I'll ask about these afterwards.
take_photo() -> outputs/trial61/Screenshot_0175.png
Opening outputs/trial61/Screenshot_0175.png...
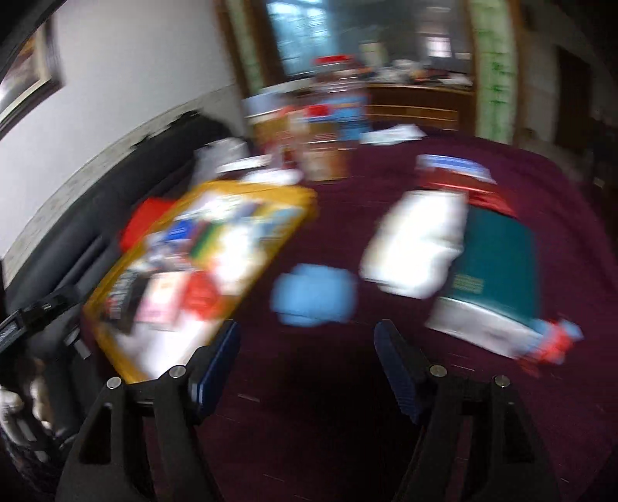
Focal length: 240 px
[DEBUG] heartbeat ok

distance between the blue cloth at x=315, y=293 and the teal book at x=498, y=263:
17.5 centimeters
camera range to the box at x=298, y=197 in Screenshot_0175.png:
33.6 centimeters
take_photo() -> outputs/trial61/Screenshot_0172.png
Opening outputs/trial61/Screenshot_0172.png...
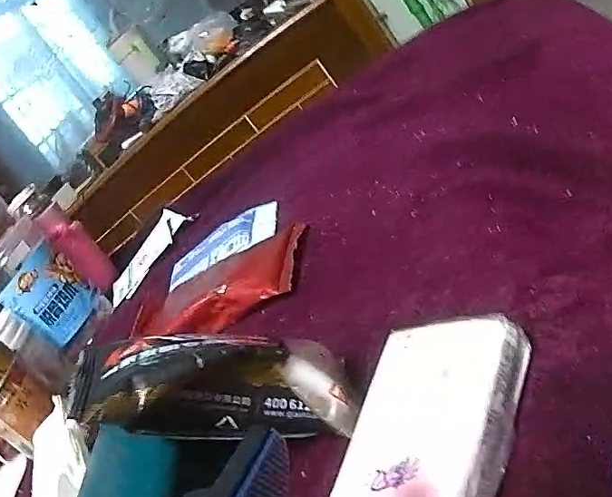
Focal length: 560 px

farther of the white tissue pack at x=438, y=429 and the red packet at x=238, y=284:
The red packet
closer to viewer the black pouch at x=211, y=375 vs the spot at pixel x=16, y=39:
The black pouch at x=211, y=375
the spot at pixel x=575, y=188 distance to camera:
24.8 centimeters
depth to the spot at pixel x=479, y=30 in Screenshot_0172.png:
52.4 centimeters
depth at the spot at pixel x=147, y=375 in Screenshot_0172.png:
20.0 centimeters
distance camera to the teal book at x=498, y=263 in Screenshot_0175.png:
16.5 centimeters
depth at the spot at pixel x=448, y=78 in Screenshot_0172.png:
47.7 centimeters
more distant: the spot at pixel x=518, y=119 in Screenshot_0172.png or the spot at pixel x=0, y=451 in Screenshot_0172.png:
The spot at pixel x=0, y=451 in Screenshot_0172.png
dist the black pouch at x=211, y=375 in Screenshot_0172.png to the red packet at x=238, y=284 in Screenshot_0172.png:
18.4 centimeters
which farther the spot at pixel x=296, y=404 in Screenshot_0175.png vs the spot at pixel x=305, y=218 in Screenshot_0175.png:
The spot at pixel x=305, y=218 in Screenshot_0175.png
